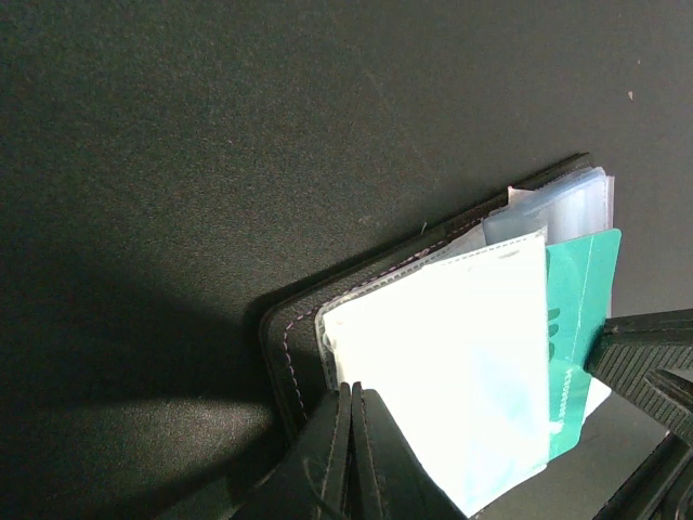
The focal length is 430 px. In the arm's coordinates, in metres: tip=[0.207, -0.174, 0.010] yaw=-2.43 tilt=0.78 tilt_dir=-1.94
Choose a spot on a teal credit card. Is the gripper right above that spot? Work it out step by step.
Teal credit card: pixel (580, 264)
Where the gripper would land: (334, 401)
Gap right in the picture ~ 0.067 m
Gap up in the picture ~ 0.030 m
Picture right, in the arm's axes = (cos(yaw), sin(yaw)) = (cos(-2.43), sin(-2.43)) = (-0.757, -0.653)
Picture up, in the arm's axes = (-sin(yaw), cos(yaw)) = (0.653, -0.757)
Move = gap right * picture right + gap up * picture up = 0.067 * (-0.757, -0.653) + 0.030 * (0.653, -0.757) = (-0.031, -0.066) m
Goal = tip + move = (0.207, -0.174) + (-0.031, -0.066) = (0.176, -0.240) m
Length of the move = sqrt((-0.031)**2 + (-0.066)**2) = 0.073 m
Lined up (within 0.02 m)? 0.073 >= 0.02, so no
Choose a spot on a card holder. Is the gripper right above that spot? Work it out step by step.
Card holder: pixel (287, 329)
Where the gripper would land: (334, 401)
Gap right in the picture ~ -0.014 m
Gap up in the picture ~ 0.020 m
Picture right, in the arm's axes = (cos(yaw), sin(yaw)) = (cos(-2.43), sin(-2.43)) = (-0.757, -0.653)
Picture up, in the arm's axes = (-sin(yaw), cos(yaw)) = (0.653, -0.757)
Move = gap right * picture right + gap up * picture up = -0.014 * (-0.757, -0.653) + 0.020 * (0.653, -0.757) = (0.024, -0.006) m
Goal = tip + move = (0.207, -0.174) + (0.024, -0.006) = (0.231, -0.180) m
Length of the move = sqrt(0.024**2 + (-0.006)**2) = 0.025 m
Lined up (within 0.02 m)? 0.025 >= 0.02, so no
